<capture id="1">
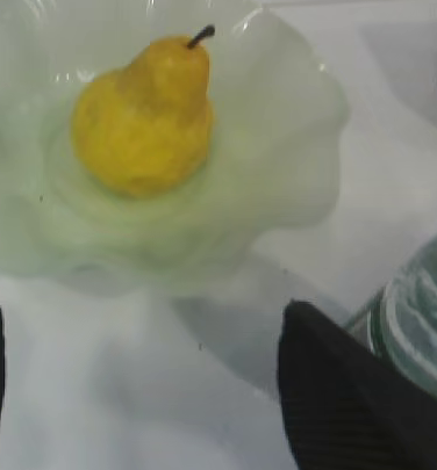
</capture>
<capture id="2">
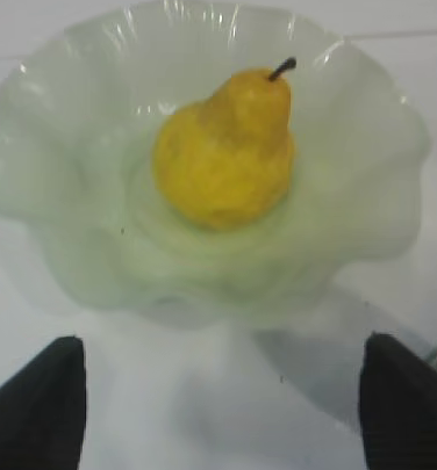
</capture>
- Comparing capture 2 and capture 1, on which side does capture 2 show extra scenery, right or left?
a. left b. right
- a
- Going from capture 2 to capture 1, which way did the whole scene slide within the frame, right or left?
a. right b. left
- b
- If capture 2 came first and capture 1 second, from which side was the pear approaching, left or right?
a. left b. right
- b
